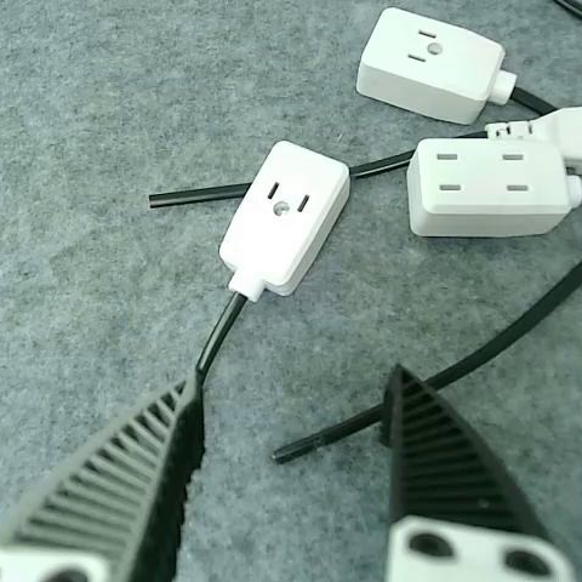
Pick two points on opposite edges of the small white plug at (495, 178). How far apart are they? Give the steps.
Physical span ≈ 3.2 cm
Edges: (495, 141), (495, 235)
Span in pixels = 235 - 141 = 94 px
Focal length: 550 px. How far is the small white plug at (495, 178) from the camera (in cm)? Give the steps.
Depth = focal length * physical span / span in pixels = 550 * 3.2 / 94 = 18.7 cm
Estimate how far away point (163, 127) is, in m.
0.225
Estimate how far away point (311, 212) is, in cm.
18.6
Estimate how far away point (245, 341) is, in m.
0.194
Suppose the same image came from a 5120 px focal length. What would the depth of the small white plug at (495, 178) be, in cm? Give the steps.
Depth = focal length * physical span / span in pixels = 5120 * 3.2 / 94 = 174.3 cm
